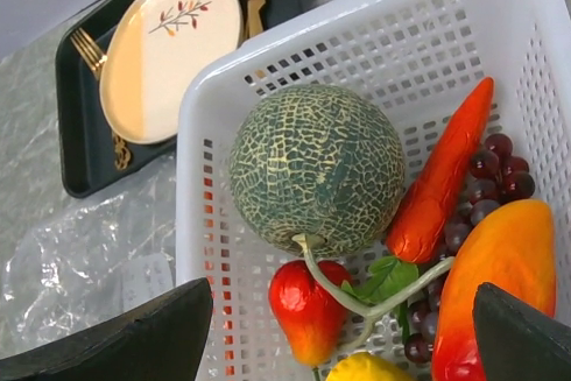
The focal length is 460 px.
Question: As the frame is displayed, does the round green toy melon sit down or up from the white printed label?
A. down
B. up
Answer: B. up

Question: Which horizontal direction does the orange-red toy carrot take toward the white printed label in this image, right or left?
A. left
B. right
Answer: A. left

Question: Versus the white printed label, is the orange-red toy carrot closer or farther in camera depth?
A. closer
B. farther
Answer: A. closer

